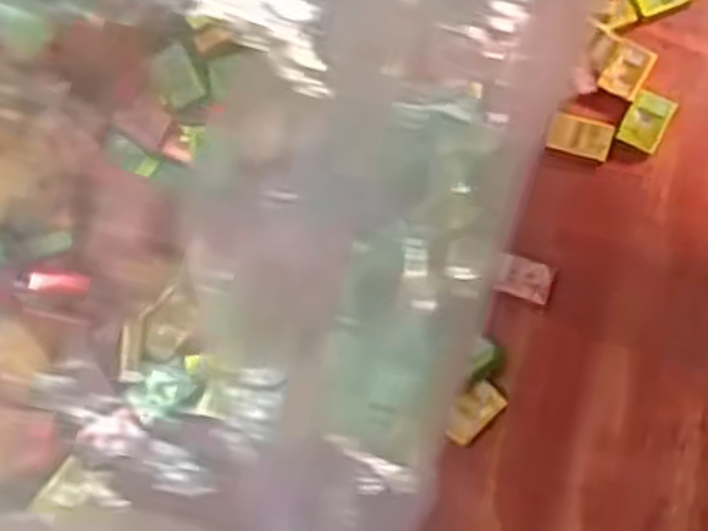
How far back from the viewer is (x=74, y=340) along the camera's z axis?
392 mm

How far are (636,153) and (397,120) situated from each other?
0.337ft

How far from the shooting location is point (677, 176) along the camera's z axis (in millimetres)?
424

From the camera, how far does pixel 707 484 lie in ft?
1.320

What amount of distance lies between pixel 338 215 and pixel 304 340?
0.168ft

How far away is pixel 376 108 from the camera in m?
0.410

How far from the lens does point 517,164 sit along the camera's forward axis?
41.8 cm

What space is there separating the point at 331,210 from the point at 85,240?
0.096 m

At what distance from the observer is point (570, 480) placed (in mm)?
402

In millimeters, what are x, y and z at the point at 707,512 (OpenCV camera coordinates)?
(138, 96, 399)

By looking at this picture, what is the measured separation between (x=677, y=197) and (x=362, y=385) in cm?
15.3

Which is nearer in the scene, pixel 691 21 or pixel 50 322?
pixel 50 322

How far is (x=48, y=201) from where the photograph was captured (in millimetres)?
389

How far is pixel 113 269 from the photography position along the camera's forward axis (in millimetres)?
397

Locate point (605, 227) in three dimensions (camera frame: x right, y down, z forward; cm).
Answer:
(10.4, -1.6, 42.0)

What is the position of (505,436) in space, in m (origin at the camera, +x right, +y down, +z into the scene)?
(0.060, 0.068, 0.406)

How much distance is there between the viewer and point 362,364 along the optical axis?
406mm

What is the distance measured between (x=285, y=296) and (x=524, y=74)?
13.4 centimetres

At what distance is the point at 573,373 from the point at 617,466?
4.0 cm
